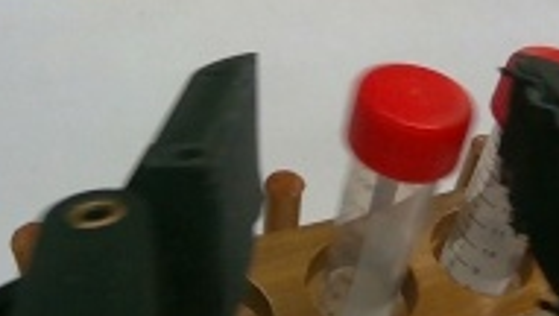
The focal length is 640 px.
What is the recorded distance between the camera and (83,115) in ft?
0.925

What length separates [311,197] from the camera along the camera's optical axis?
0.259 metres

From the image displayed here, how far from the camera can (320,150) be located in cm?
27.7

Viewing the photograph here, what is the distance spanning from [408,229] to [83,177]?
0.571 feet

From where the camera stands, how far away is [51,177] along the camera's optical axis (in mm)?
257

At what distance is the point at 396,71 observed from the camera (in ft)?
0.351

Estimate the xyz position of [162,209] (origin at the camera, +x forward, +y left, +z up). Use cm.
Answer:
(7.8, 1.4, -0.6)

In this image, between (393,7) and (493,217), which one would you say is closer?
(493,217)

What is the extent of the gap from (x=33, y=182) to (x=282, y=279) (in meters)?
0.155

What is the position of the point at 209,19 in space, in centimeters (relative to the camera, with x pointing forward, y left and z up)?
(33.8, 3.7, 7.5)

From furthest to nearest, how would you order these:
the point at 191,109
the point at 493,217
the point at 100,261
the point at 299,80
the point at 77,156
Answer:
the point at 299,80 > the point at 77,156 > the point at 493,217 > the point at 191,109 > the point at 100,261

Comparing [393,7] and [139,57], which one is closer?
[139,57]

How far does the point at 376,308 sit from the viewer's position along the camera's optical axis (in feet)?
0.414

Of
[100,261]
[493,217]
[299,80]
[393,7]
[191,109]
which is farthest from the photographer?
[393,7]

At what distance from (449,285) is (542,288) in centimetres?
2.1

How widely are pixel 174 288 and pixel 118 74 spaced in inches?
9.21

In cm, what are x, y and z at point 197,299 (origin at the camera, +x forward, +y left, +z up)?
(8.4, 1.0, -1.8)

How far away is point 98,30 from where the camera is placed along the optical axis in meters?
0.323

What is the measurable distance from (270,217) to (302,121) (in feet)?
0.428

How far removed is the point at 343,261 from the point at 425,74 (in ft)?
0.141

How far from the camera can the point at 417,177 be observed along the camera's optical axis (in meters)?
0.104

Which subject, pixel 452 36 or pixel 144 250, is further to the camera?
pixel 452 36

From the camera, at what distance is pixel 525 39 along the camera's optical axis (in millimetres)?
347
